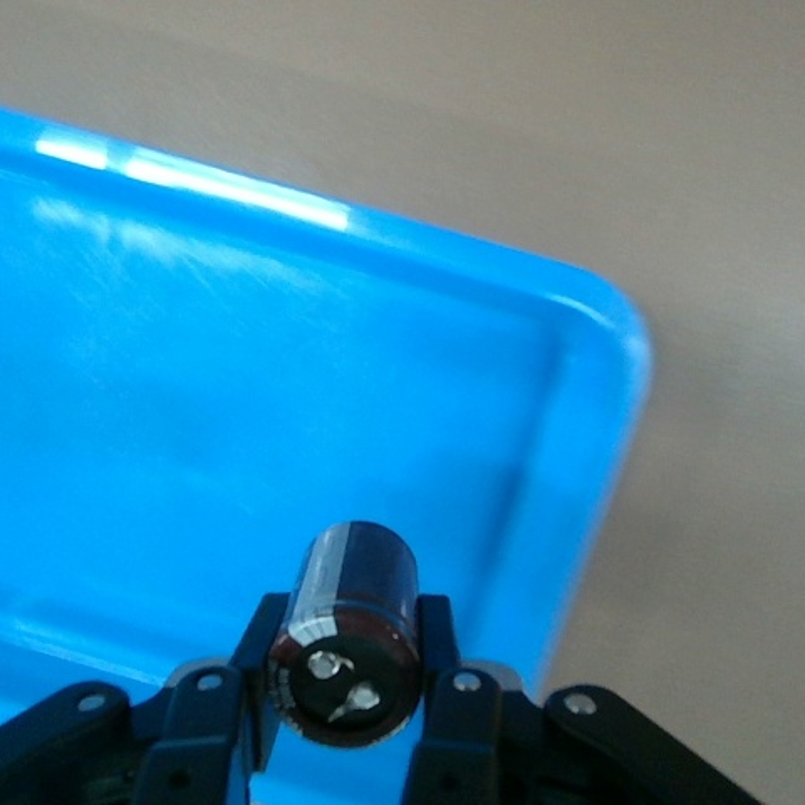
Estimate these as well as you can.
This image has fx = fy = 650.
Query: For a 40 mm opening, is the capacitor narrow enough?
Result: yes
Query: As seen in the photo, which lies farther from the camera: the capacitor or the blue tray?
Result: The blue tray is the farther one.
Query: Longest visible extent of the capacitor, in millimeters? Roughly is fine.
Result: close to 47 mm
